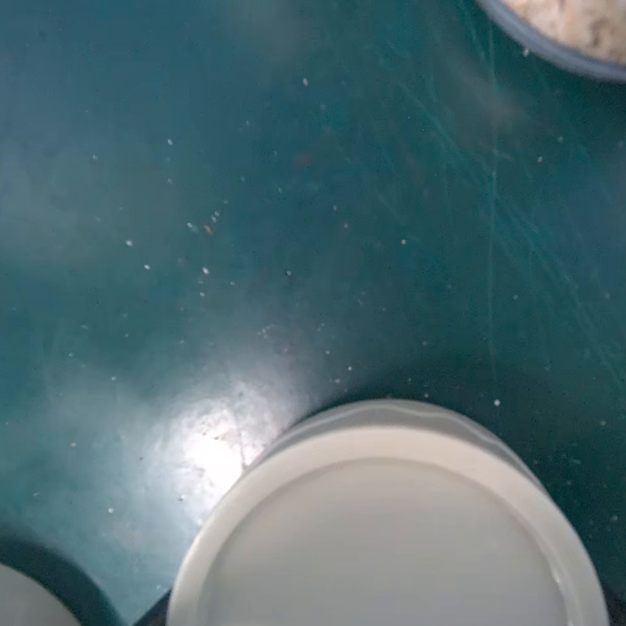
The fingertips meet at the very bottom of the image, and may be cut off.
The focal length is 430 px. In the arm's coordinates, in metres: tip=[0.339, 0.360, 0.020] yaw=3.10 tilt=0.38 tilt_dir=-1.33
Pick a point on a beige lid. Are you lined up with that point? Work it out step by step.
Beige lid: pixel (389, 591)
Going straight down, the gripper lands at: (377, 603)
Gap right in the image ≈ 0.004 m
Gap up in the image ≈ 0.016 m
Image right, in the arm's axes = (cos(yaw), sin(yaw)) = (cos(3.10), sin(3.10)) = (-0.999, 0.042)
Image up, in the arm's axes = (-sin(yaw), cos(yaw)) = (-0.042, -0.999)
Move = gap right * image right + gap up * image up = 0.004 * (-0.999, 0.042) + 0.016 * (-0.042, -0.999) = (-0.005, -0.016) m
Target = tip + move = (0.339, 0.360) + (-0.005, -0.016) = (0.334, 0.344) m
Length of the move = sqrt((-0.005)^2 + (-0.016)^2) = 0.017 m
Lined up (within 0.02 m)? 0.017 < 0.02, so yes
